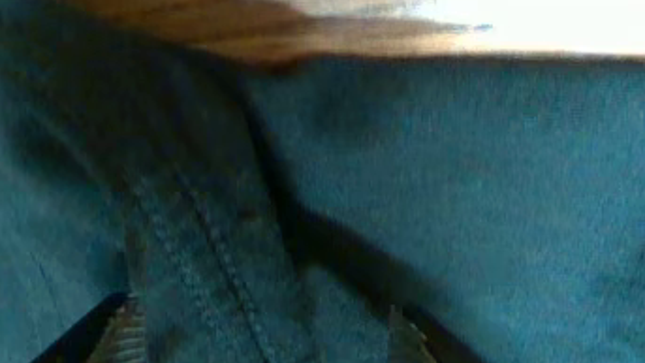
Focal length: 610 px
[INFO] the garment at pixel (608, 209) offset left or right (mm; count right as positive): 70
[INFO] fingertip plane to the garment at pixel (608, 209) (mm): 32
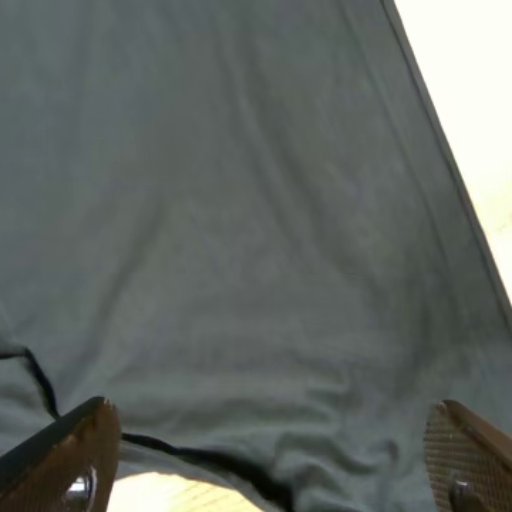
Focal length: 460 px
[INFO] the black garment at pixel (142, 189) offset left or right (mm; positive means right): -85
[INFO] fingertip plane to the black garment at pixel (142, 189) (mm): 220
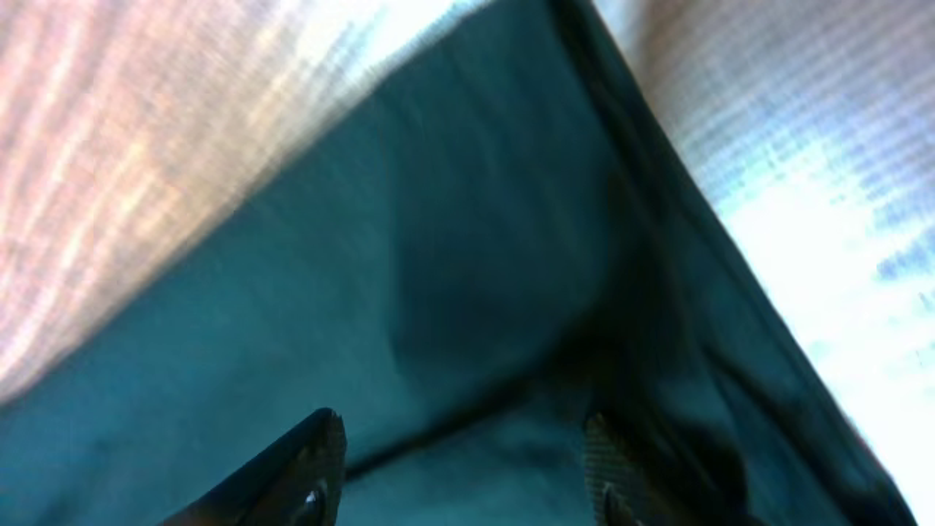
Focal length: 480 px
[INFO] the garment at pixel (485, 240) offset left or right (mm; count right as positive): 5
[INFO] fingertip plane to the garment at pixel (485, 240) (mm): 22
